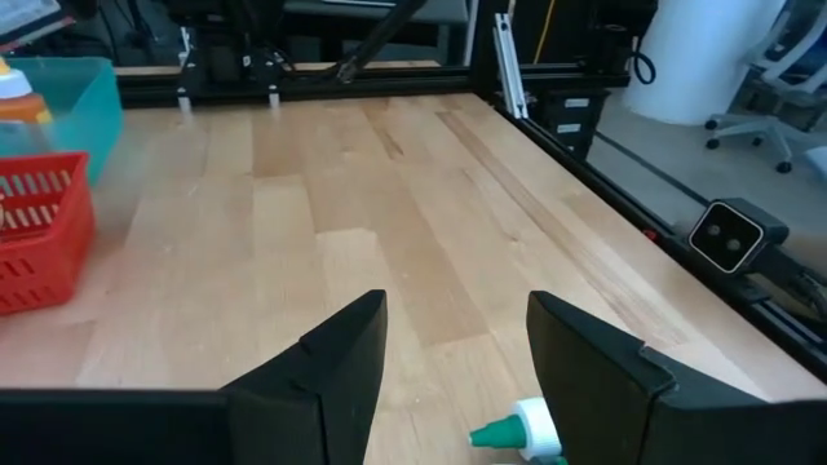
Q: At what distance from the camera does the red basket at 39,266 appear? (in centimetres)
A: 24.0 cm
Q: Find the left/right offset of the red basket at 39,266 relative to the tips of the gripper. (in centimetres)
A: 22.9 cm left
